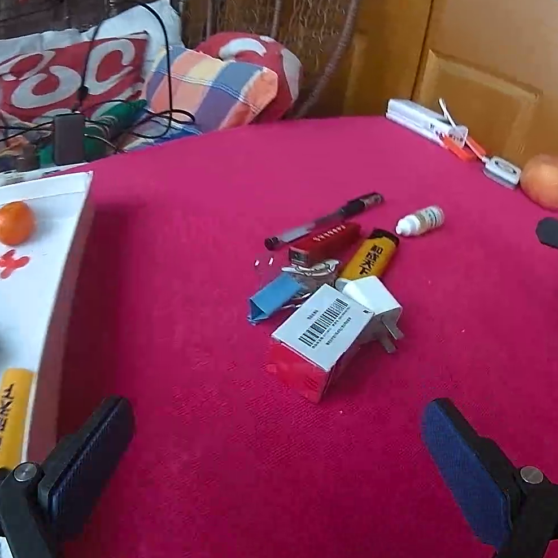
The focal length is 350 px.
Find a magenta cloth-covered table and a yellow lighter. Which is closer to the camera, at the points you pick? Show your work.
Magenta cloth-covered table: pixel (282, 501), depth: about 13.6 cm
Yellow lighter: pixel (371, 262), depth: about 23.7 cm
Comparison: 13.6 < 23.7
Closer to the camera: magenta cloth-covered table
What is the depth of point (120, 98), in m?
0.60
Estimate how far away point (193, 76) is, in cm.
48.0
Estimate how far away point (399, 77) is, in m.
0.56
